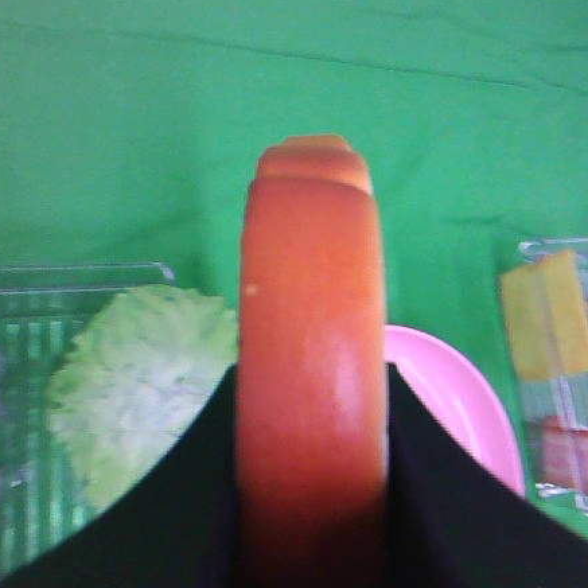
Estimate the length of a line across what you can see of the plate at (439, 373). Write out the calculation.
Physical span ≈ 13.2 cm
Edges: (396, 326), (521, 467)
Apparent span = √((521 - 396)² + (467 - 326)²) = 188 px
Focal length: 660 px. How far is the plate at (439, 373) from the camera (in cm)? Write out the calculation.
Depth = focal length · physical span / apparent span = 660 · 13.2 / 188 = 46.3 cm
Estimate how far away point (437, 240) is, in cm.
51.7
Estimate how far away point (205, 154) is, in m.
0.438
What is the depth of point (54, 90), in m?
0.401
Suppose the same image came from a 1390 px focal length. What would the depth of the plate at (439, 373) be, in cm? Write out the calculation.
Depth = focal length · physical span / apparent span = 1390 · 13.2 / 188 = 97.6 cm
